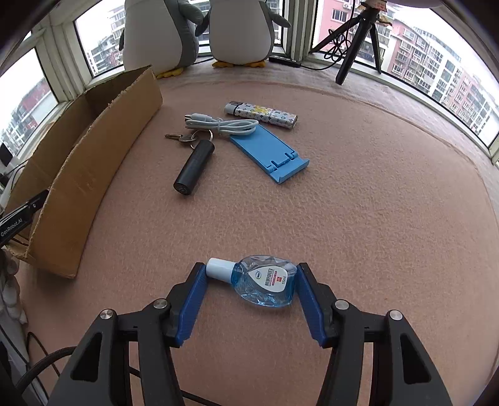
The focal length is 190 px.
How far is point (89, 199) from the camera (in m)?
0.128
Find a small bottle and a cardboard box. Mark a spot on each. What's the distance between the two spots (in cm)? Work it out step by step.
Small bottle: at (264, 279), depth: about 10.0 cm
Cardboard box: at (113, 123), depth: about 13.5 cm
Difference across the image: about 18.8 cm
Depth difference = 13.5 - 10.0 = 3.5 cm
Total distance = sqrt(difference across the image^2 + depth difference^2) = sqrt(18.8^2 + 3.5^2) = 19.1 cm
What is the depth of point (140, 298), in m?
0.114
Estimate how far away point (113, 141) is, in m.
0.145
